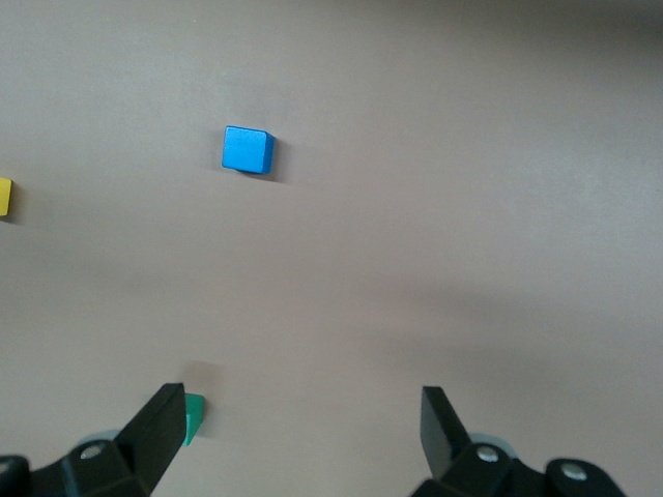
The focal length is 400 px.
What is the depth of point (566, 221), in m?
0.521
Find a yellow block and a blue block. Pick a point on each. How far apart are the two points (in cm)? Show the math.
Yellow block: pixel (5, 183), depth ≈ 52.7 cm
Blue block: pixel (247, 147), depth ≈ 47.3 cm
Offset in the image plane ≈ 33.5 cm
Depth offset = 52.7 - 47.3 = 5.4 cm
Straight-line distance = √(offset in the image plane² + depth offset²) = √(33.5² + 5.4²) = 33.9 cm
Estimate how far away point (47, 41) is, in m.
0.503
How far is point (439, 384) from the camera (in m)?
0.564
